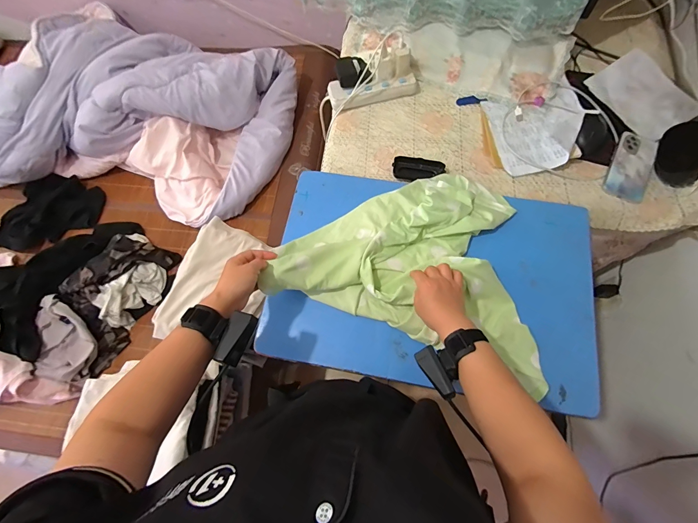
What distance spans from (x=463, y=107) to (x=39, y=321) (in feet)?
4.187

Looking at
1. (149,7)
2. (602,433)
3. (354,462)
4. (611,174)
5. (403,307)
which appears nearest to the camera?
(354,462)

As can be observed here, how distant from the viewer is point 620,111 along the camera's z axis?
75.9 centimetres

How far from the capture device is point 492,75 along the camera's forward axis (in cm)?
77.6

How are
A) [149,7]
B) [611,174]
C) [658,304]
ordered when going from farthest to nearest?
[149,7], [658,304], [611,174]

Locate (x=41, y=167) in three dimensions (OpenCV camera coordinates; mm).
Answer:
(-1035, -317, 1081)

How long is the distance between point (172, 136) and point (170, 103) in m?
0.105

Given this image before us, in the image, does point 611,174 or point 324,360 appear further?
point 611,174

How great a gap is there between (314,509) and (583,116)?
2.899 ft

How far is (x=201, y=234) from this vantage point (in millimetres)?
848

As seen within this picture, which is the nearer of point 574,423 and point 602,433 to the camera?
point 602,433

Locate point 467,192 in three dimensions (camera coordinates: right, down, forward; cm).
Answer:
(24.7, -14.4, 66.8)

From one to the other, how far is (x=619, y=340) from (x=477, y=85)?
31.60 inches

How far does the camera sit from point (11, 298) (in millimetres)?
910

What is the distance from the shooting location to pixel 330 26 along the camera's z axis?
1.279 m

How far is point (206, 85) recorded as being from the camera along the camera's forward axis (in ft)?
3.254

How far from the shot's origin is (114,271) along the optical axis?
973mm

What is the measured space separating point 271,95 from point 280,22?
1.275ft

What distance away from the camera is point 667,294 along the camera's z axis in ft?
2.550

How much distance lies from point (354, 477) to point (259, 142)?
3.525 ft

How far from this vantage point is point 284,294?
622 mm

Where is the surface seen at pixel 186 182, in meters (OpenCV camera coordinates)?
(-0.523, -0.256, 1.036)

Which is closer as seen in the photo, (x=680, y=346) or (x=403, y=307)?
(x=403, y=307)
